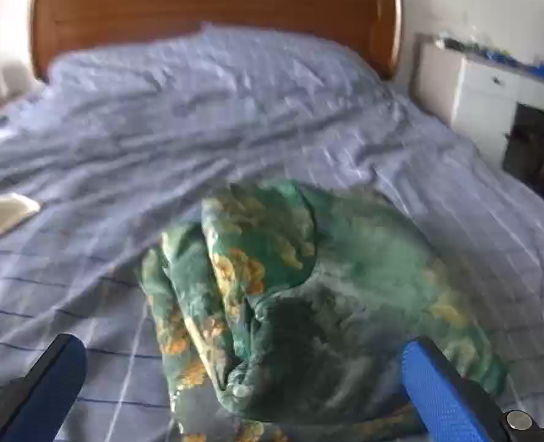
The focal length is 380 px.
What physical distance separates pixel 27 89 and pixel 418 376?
2.13 meters

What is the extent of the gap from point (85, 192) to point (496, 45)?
7.256 ft

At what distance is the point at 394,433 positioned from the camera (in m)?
0.24

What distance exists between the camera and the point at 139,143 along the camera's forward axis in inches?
29.76

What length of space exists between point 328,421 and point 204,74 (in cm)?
127.3

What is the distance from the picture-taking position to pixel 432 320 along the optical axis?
9.06 inches

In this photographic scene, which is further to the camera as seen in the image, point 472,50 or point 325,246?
point 472,50

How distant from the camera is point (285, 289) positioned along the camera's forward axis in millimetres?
222

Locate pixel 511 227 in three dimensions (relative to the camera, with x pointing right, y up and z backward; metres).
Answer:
(0.423, -0.008, -0.568)

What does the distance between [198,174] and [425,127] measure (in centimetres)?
77.5

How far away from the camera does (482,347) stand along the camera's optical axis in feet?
0.74

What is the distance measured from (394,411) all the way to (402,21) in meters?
1.79

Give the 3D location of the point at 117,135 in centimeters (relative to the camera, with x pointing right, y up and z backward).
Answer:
(-34.9, 19.7, -79.5)

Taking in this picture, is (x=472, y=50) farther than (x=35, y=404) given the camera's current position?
Yes

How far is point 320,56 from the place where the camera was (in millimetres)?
1352

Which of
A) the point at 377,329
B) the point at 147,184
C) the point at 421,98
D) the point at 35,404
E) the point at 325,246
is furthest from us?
the point at 421,98

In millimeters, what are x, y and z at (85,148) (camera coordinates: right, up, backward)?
(-389, 156, -716)

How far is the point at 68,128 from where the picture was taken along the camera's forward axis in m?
0.83

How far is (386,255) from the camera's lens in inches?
11.34

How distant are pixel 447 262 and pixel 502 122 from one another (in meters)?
1.46

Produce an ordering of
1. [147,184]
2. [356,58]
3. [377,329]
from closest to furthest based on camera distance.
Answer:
[377,329] < [147,184] < [356,58]

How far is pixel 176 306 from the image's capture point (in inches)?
11.28

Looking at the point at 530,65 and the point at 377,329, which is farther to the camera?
the point at 530,65
